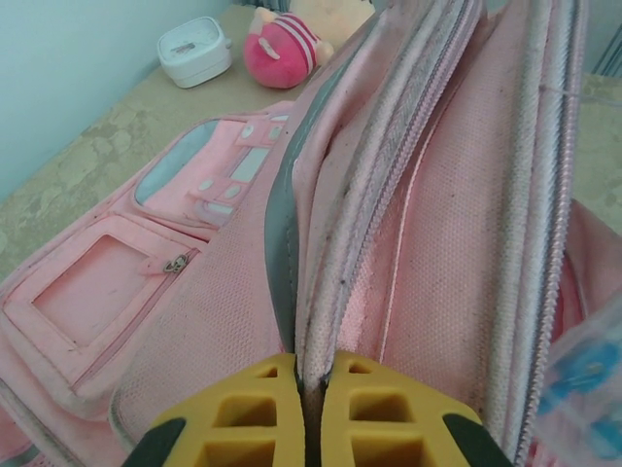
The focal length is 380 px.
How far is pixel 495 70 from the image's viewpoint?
0.096 m

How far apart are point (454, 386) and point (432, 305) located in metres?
0.017

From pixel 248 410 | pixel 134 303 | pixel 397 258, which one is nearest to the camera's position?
pixel 248 410

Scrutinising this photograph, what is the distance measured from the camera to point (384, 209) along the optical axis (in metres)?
0.088

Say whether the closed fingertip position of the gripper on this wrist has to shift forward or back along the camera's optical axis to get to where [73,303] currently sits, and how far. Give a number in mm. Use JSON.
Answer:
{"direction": "forward", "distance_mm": 228}

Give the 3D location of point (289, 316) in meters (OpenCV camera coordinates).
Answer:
(-0.005, 0.022, 0.099)

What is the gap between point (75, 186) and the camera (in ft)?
1.409

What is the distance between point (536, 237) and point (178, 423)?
76mm

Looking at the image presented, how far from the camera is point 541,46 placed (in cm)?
9.0

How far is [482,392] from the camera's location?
0.241ft

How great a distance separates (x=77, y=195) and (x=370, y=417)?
0.448m

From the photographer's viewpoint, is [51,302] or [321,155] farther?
[51,302]

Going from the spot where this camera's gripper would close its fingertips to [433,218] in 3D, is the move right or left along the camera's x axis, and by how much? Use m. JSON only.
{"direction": "right", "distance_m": 0.028}

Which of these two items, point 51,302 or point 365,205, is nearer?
point 365,205

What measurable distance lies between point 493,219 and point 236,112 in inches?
17.35

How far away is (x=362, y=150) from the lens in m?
0.085

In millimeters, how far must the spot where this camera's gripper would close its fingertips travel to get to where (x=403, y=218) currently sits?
44

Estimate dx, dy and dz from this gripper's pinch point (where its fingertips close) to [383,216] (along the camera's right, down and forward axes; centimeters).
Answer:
(1.7, -3.9, 0.1)

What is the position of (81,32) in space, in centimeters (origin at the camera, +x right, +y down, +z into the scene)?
(-29.3, -26.0, 48.8)

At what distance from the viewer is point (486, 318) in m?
0.077

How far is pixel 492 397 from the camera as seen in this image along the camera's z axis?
0.072 meters

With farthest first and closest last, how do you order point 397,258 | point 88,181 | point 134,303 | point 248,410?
point 88,181 > point 134,303 > point 397,258 > point 248,410

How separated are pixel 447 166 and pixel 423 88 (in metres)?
0.020

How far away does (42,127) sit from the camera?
48.9 cm

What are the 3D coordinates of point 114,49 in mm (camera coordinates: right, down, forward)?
(-274, -261, 535)

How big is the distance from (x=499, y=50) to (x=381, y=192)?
52 millimetres

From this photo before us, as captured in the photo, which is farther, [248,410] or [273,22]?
[273,22]
